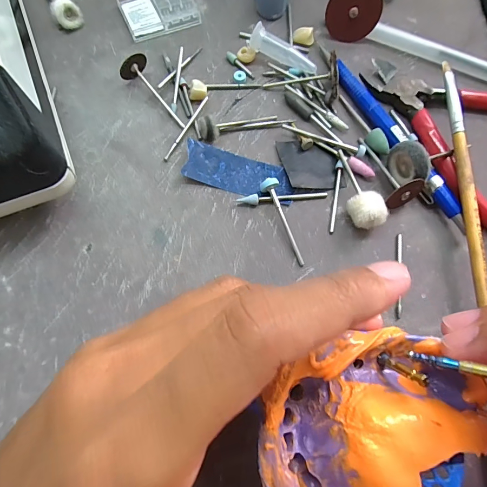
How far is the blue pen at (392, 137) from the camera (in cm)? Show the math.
Edge pixels: (318, 45), (462, 220)
True span across the view ≈ 12.4 cm
Span in the image = sqrt((462 - 318)^2 + (220 - 45)^2) = 227 px
Focal length ≈ 340 px
Depth = focal length * true span / span in the image = 340 * 12.4 / 227 = 18.6 cm
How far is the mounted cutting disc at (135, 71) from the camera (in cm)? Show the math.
Edge pixels: (138, 53), (182, 129)
True span across the view ≈ 4.8 cm
Span in the image = sqrt((182 - 138)^2 + (129 - 53)^2) = 88 px
Depth = focal length * true span / span in the image = 340 * 4.8 / 88 = 18.5 cm
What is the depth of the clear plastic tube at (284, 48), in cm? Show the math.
Edge pixels: (254, 27), (314, 74)
True span across the view ≈ 4.5 cm
Span in the image = sqrt((314 - 254)^2 + (74 - 27)^2) = 76 px
Depth = focal length * true span / span in the image = 340 * 4.5 / 76 = 20.1 cm
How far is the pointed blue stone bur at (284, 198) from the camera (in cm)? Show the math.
Edge pixels: (236, 202), (326, 192)
True span across the view ≈ 4.7 cm
Span in the image = sqrt((326 - 236)^2 + (202 - 192)^2) = 91 px
Depth = focal length * true span / span in the image = 340 * 4.7 / 91 = 17.6 cm
